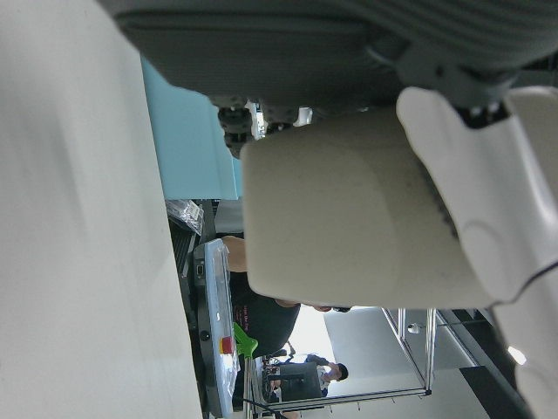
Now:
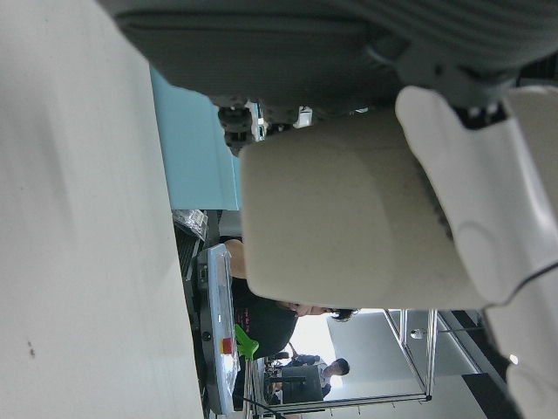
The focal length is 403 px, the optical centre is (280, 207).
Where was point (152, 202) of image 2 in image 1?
[143, 191]
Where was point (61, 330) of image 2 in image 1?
[36, 333]
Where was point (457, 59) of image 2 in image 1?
on the gripper
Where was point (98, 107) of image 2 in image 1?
[79, 80]
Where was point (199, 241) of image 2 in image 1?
[195, 235]
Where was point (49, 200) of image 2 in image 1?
[18, 181]
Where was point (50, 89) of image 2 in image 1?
[18, 52]
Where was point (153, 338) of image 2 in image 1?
[146, 339]
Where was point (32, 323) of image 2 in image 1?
out of view
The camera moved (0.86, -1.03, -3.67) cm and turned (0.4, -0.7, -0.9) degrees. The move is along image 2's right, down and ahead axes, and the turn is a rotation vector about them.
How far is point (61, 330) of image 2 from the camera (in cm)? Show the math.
Same point in image 1: (36, 333)
Lens distortion: small
Without the rotation = (36, 333) rotated by (-0.4, 0.7, 0.9) degrees = (40, 331)
Shift in x = 40 - 61 = -21 px
Pixels from centre = 40 - 280 = -240 px
Depth = (focal length × move right - pixels from centre × move ahead) / shift = (403 × 0.86 - (-240) × (-3.67)) / (-21) = (346.58 - 880.8) / (-21) = -534.22 / (-21) = 25.4 cm
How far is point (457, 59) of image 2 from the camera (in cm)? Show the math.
Same point in image 1: it moves with the camera, so can't triangulate
Depth by eye ≈ 6.6 cm
